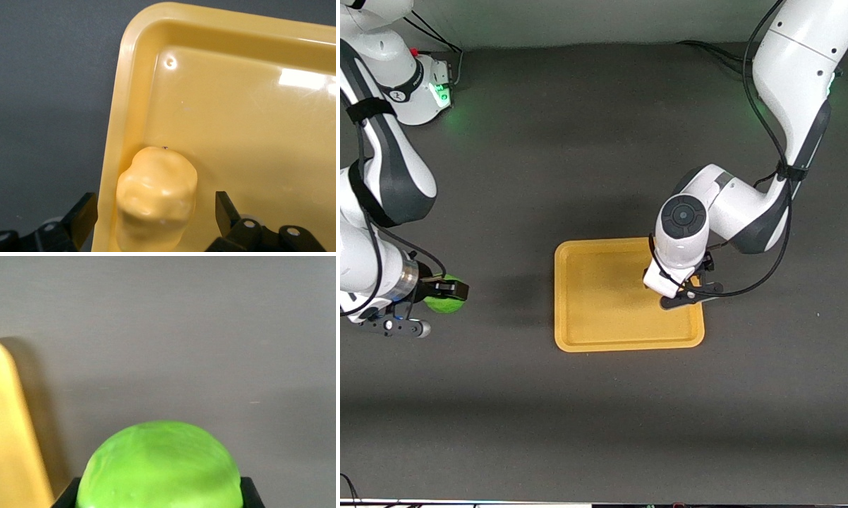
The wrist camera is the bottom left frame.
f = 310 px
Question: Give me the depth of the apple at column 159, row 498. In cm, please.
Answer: 12.0 cm.

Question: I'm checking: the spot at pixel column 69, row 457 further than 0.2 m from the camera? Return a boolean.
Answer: True

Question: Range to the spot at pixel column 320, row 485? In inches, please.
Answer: 13.4 in.

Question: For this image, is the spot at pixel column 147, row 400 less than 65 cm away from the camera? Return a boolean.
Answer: True

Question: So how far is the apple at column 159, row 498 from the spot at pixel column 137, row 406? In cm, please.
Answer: 22.6 cm.

